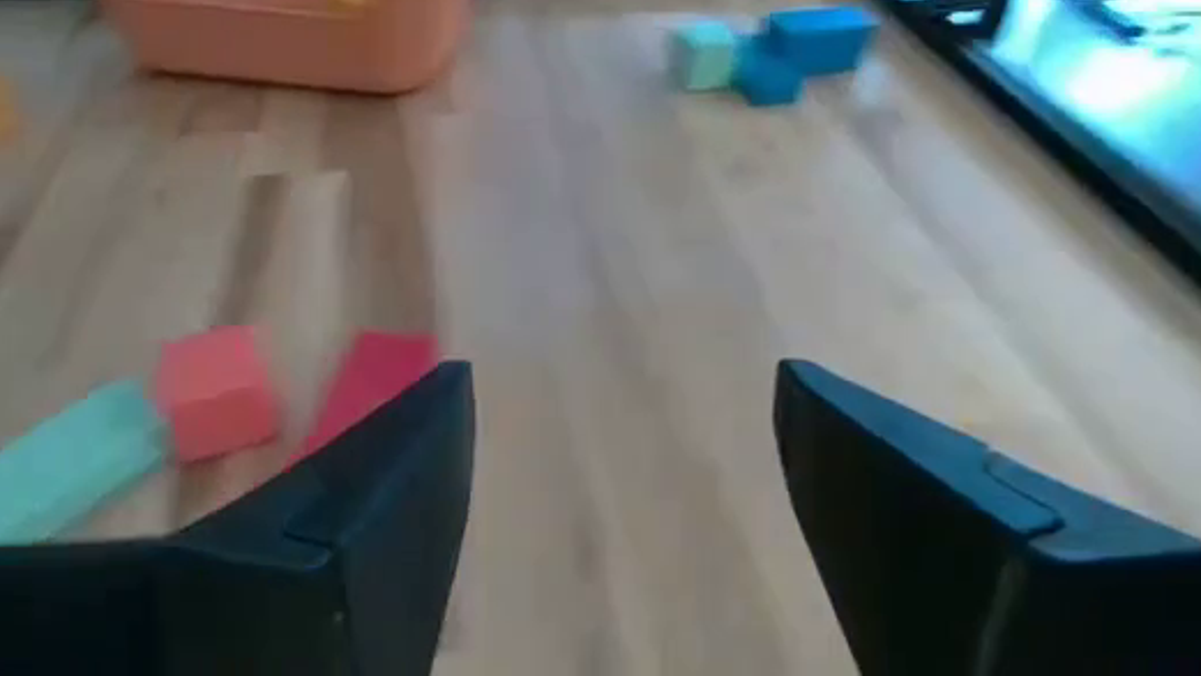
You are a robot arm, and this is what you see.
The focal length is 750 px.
**Turn the photo upside down with a half-turn. Is the light green block at x=704, y=40 then to the left or right of the red bar block at x=213, y=384?
1) left
2) right**
1)

**After an up-down flip of the picture, where would the red bar block at x=213, y=384 sit relative to the light green block at x=704, y=40: left or right?
1) left
2) right**
1)

**A laser rangefinder at the camera fires one pulse that strikes both the light green block at x=704, y=40 and the red bar block at x=213, y=384. Does the reflection off the light green block at x=704, y=40 come back later?
1) no
2) yes**
2)

